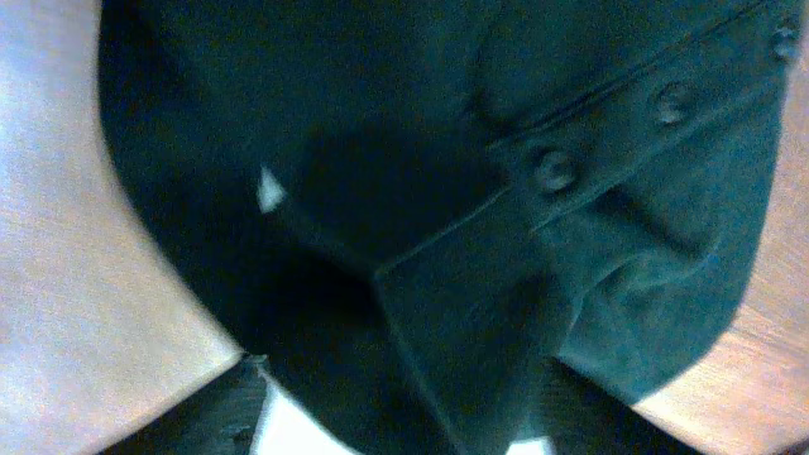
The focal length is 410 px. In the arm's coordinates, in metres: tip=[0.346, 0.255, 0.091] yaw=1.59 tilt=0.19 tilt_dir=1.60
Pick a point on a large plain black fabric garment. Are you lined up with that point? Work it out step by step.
Large plain black fabric garment: at (482, 273)
Going straight down, the gripper lands at: (384, 314)
Offset right in the image ≈ 0.030 m
Offset up in the image ≈ 0.007 m
Image right, in the arm's axes = (cos(yaw), sin(yaw)) = (cos(1.59), sin(1.59)) = (-0.019, 1.000)
Image up, in the arm's axes = (-sin(yaw), cos(yaw)) = (-1.000, -0.019)
Move = offset right * image right + offset up * image up = 0.030 * (-0.019, 1.000) + 0.007 * (-1.000, -0.019) = (-0.008, 0.030) m
New position = tip + move = (0.346, 0.255) + (-0.008, 0.030) = (0.338, 0.285) m
Distance to move = sqrt((-0.008)^2 + 0.030^2) = 0.031 m
Lined up (within 0.02 m)? 0.031 >= 0.02, so no
